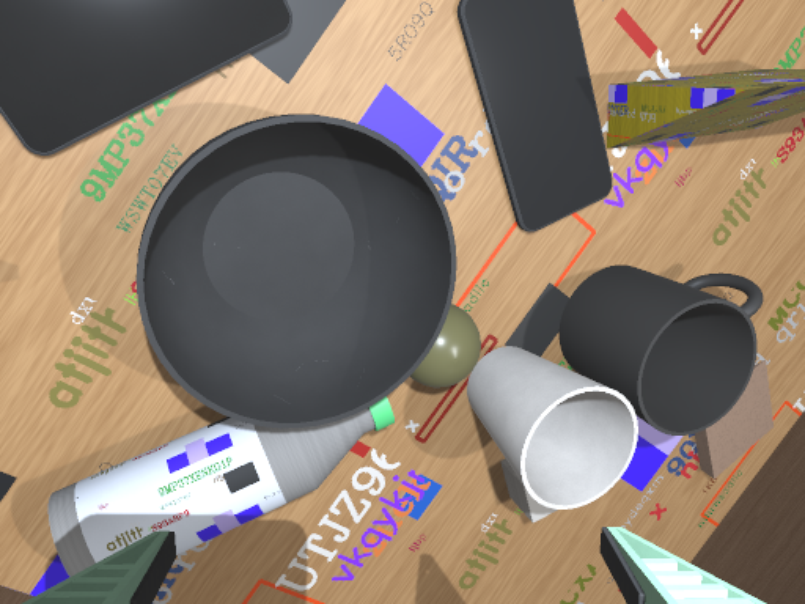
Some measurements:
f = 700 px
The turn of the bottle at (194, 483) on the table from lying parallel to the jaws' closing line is 17 degrees.
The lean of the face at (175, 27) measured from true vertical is 90 degrees.
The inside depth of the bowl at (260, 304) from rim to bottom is 75 millimetres.
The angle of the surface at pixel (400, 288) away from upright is 28 degrees.
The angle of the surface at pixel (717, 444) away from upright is 80 degrees.
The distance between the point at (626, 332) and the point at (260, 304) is 238 millimetres.
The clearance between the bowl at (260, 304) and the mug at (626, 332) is 136 millimetres.
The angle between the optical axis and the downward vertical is 27 degrees.
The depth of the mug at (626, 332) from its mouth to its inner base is 89 millimetres.
